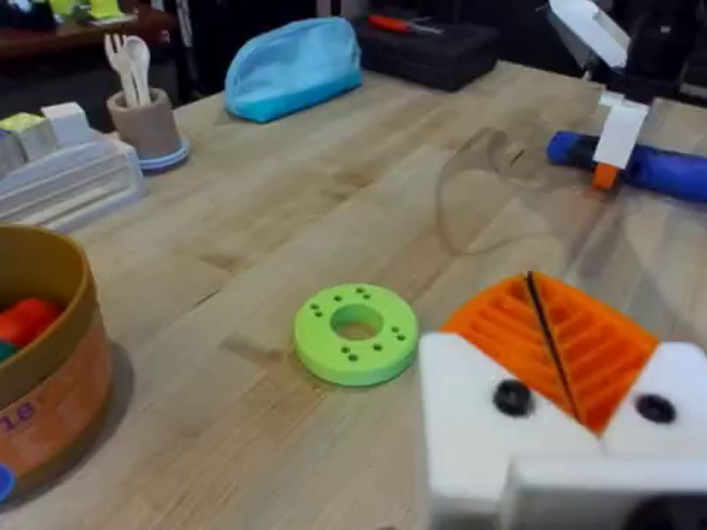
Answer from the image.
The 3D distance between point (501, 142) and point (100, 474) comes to 556mm.
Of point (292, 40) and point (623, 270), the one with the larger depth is point (292, 40).
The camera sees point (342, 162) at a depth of 615mm.
